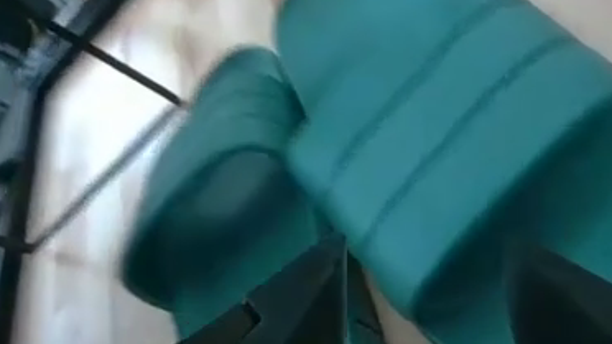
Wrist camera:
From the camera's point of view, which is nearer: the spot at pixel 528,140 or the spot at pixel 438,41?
The spot at pixel 528,140 is closer.
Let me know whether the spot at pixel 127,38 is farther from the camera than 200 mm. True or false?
True
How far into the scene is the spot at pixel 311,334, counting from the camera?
Estimated at 74 mm.
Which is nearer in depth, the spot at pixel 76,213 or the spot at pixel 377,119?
It looks like the spot at pixel 377,119 is nearer.
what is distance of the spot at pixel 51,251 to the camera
461 mm from the camera.
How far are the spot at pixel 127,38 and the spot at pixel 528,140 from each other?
487 mm or so.
